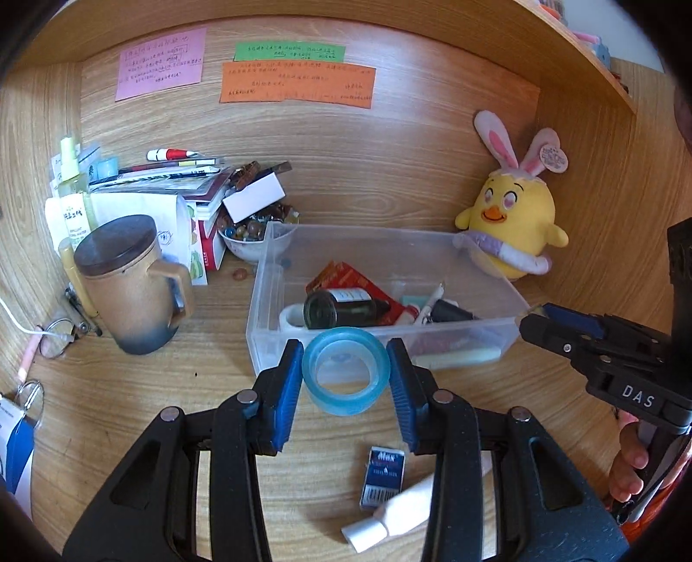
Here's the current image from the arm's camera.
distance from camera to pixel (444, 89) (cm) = 30.6
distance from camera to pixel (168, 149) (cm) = 27.8
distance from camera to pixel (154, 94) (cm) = 22.8
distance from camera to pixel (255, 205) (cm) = 29.9
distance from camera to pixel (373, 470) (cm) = 15.5
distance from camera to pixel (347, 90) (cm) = 29.6
